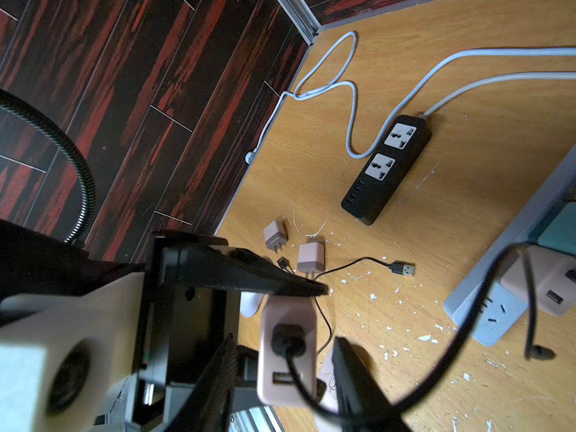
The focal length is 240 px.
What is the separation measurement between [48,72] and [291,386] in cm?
65.6

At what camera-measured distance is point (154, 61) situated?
1.742 ft

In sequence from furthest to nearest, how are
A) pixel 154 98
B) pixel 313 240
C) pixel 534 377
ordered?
1. pixel 154 98
2. pixel 313 240
3. pixel 534 377

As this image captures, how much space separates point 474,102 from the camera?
0.335m

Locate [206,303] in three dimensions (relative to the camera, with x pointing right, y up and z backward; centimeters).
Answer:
(-5.1, -5.0, -14.7)

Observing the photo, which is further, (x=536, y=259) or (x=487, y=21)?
(x=487, y=21)

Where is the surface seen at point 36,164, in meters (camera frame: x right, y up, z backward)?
(-0.518, 0.099, -0.474)

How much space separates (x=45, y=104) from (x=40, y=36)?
110 millimetres

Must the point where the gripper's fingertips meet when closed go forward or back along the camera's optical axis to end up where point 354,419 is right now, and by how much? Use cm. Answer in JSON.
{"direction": "back", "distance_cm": 3.0}

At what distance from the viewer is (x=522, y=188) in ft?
0.903

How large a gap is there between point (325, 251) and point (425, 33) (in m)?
0.390

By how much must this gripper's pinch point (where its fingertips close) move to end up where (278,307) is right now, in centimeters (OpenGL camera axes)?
(-0.1, 1.1, -1.3)

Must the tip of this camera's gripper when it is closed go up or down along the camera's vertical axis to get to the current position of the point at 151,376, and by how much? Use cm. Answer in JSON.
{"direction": "down", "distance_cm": 2.7}

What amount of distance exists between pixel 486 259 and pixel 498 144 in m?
0.143

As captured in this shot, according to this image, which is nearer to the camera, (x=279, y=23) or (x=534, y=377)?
(x=534, y=377)

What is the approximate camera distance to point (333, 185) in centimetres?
45.2

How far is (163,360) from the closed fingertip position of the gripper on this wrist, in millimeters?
68

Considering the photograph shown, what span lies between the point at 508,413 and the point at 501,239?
0.149 metres

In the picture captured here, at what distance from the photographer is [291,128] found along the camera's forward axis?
1.970 feet

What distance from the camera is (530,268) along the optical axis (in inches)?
7.87

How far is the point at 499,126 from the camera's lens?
12.08 inches

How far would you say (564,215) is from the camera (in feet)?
0.674

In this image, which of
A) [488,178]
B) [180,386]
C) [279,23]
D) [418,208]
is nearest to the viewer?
[180,386]

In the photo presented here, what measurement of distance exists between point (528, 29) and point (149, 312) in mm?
507

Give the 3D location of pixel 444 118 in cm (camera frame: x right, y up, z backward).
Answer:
(22.3, 13.1, -35.6)

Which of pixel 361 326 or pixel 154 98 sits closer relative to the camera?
pixel 361 326

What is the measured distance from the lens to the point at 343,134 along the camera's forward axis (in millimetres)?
476
